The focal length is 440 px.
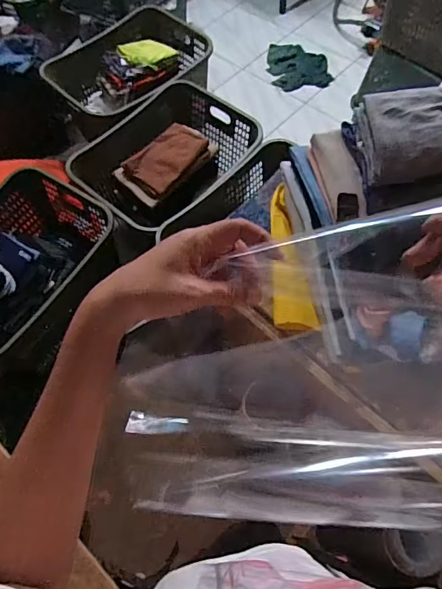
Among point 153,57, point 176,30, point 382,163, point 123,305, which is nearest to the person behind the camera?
point 123,305

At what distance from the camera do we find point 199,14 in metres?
2.495

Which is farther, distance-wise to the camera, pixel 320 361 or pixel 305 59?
pixel 305 59

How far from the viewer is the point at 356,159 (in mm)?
653

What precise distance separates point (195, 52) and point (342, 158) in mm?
1337

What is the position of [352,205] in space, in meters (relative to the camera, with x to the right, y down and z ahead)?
(0.187, -0.126, 0.632)

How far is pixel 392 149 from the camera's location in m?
0.591

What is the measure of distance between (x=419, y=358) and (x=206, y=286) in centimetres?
36.0

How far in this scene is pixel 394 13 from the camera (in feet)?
5.884

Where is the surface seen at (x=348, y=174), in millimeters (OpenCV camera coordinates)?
(184, -173, 639)

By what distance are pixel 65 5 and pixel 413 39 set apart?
1551 millimetres

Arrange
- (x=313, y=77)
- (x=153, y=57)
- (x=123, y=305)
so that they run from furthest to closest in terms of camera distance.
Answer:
(x=313, y=77) > (x=153, y=57) > (x=123, y=305)

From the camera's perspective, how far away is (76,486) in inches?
13.03

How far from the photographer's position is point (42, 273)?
1.227 meters

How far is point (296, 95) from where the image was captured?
2118mm

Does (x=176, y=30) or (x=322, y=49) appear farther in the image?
(x=322, y=49)

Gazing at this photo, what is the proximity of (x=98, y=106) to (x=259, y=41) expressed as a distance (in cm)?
113.0

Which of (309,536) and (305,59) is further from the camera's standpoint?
(305,59)

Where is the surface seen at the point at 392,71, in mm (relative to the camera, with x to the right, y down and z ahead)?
(739, -958, 1905)

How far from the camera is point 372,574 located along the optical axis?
608 millimetres

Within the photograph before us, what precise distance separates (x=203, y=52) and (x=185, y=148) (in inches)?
21.20

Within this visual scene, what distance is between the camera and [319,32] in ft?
7.654

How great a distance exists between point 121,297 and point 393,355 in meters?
0.397
